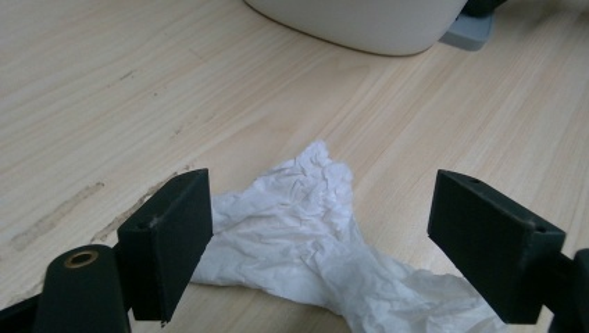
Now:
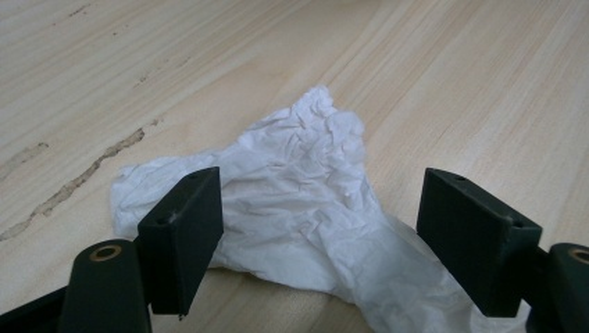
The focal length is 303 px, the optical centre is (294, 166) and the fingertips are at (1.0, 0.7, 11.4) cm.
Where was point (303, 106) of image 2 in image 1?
[305, 157]
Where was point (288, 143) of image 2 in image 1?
[292, 187]
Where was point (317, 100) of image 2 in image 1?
[316, 153]
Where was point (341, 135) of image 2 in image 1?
[334, 182]
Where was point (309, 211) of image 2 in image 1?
[308, 242]
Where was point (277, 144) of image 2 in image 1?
[283, 188]
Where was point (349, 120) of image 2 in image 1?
[341, 169]
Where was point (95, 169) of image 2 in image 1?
[140, 205]
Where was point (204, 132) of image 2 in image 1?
[226, 176]
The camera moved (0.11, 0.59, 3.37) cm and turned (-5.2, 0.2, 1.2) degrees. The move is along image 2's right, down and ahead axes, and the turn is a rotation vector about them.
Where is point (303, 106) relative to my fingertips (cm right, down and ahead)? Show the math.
Same point in image 1: (305, 157)
Lens distortion: small
With the camera's turn undone = (305, 157) rotated by (5.2, -0.2, -1.2) degrees = (304, 129)
Parallax in y = 129 - 106 = 23 px
Pixels from centre = 129 - 166 = -37 px
Depth = (focal length · move down - pixels from centre · move ahead) / parallax = (303 · 0.59 - (-37) · 3.37) / 23 = (178.77 - (-124.69)) / 23 = 303.46 / 23 = 13.2 cm
Right of the camera = (x - centre x) · depth / focal length = (303 - 294) · 13.2 / 303 = 0.4 cm
Down from the camera = (y - centre y) · depth / focal length = (106 - 166) · 13.2 / 303 = -2.6 cm
From the fingertips = (right, down, depth) - fingertips = (0.4, -2.6, 13.2) - (1.0, 0.7, 11.4) = (-0.6, -3.3, 1.8) cm
Would closing now pinch that exact spot? no
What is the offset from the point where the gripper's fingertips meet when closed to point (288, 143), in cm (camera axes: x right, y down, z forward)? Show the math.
Same point in image 1: (292, 187)
Lens distortion: small
With the camera's turn undone = (292, 187) rotated by (5.2, -0.2, -1.2) degrees = (291, 160)
Parallax in y = 160 - 143 = 17 px
Pixels from centre = 160 - 166 = -6 px
Depth = (focal length · move down - pixels from centre · move ahead) / parallax = (303 · 0.59 - (-6) · 3.37) / 17 = (178.77 - (-20.22)) / 17 = 198.99 / 17 = 11.7 cm
Right of the camera = (x - centre x) · depth / focal length = (288 - 294) · 11.7 / 303 = -0.2 cm
Down from the camera = (y - centre y) · depth / focal length = (143 - 166) · 11.7 / 303 = -0.9 cm
From the fingertips = (right, down, depth) - fingertips = (-0.2, -0.9, 11.7) - (1.0, 0.7, 11.4) = (-1.2, -1.6, 0.3) cm
Would closing now pinch that exact spot? maybe
